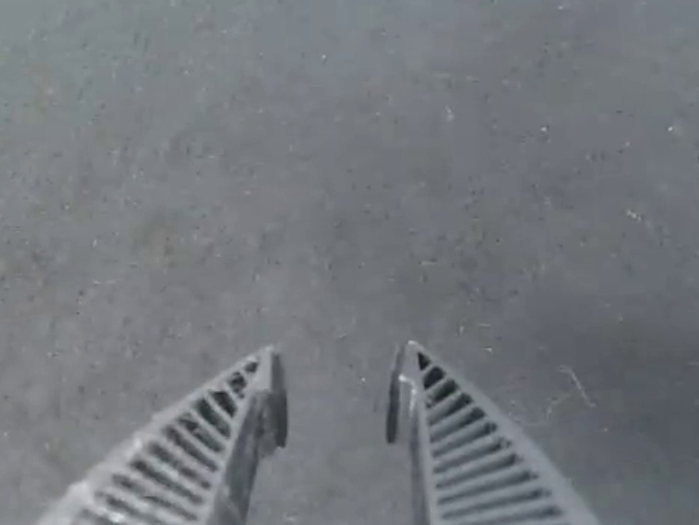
Tell me the distance from the viewpoint to point (344, 501).
7.0 inches.

Where along the depth axis is point (500, 17), counting from the camera?
7.8 inches.

Find the distance between point (363, 492) and the camera.
7.0 inches.

